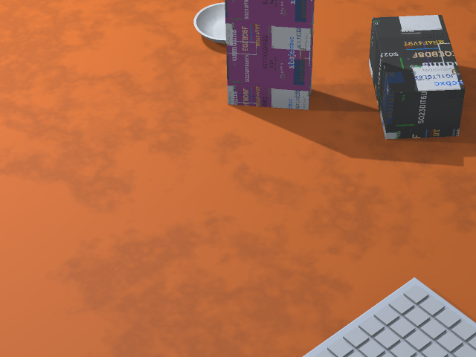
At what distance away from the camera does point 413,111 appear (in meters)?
1.215

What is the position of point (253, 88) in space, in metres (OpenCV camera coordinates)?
(0.017, -0.097, 1.268)

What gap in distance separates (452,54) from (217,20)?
0.302 m

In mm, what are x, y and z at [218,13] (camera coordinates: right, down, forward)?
(-24, -198, 1402)

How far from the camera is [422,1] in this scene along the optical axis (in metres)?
1.429

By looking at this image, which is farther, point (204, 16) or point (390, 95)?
point (204, 16)

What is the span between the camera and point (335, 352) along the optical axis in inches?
39.65

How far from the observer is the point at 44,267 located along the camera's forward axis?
3.642 ft

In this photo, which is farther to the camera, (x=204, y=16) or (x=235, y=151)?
(x=204, y=16)

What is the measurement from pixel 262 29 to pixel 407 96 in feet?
0.541

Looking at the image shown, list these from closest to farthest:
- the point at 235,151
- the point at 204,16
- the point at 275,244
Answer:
the point at 275,244, the point at 235,151, the point at 204,16

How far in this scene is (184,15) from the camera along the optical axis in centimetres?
141.5

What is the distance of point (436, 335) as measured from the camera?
3.345ft

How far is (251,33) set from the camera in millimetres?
1219

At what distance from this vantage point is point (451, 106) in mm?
1213

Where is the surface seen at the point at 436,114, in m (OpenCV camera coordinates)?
(0.207, -0.067, 1.219)

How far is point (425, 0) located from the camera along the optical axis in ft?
4.697

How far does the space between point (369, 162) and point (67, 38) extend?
406 mm

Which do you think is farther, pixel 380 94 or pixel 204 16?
pixel 204 16

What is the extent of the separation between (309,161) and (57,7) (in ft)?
1.353

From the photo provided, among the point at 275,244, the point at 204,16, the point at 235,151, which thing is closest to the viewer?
the point at 275,244

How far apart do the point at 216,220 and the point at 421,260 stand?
0.666ft

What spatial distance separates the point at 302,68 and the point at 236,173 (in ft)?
0.449
